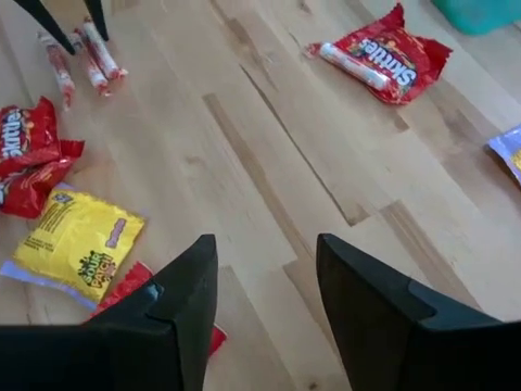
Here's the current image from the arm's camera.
From fingertips to the red candy packet near (21, 137), what's the distance? I need it in inches. Round it. Just the number.
10

How much space is there between your fingertips and the shiny red packet near (18, 194)? I need it in inches. Round it. Just the number.
9

